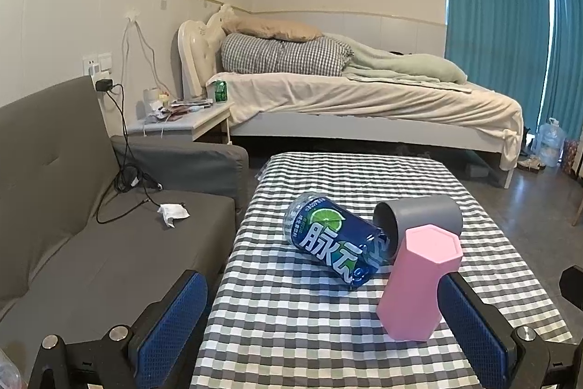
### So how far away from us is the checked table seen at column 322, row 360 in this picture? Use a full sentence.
The camera sees the checked table seen at column 322, row 360 at a depth of 21.1 centimetres.

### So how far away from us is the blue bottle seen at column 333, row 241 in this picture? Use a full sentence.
The camera sees the blue bottle seen at column 333, row 241 at a depth of 27.8 centimetres.

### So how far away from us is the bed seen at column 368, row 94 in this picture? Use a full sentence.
The camera sees the bed seen at column 368, row 94 at a depth of 147.6 centimetres.

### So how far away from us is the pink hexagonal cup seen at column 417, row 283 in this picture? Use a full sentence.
The camera sees the pink hexagonal cup seen at column 417, row 283 at a depth of 20.5 centimetres.

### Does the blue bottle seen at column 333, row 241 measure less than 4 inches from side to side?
yes

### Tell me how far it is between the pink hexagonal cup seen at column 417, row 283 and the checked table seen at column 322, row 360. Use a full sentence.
The Euclidean distance from the pink hexagonal cup seen at column 417, row 283 to the checked table seen at column 322, row 360 measures 10.3 centimetres.

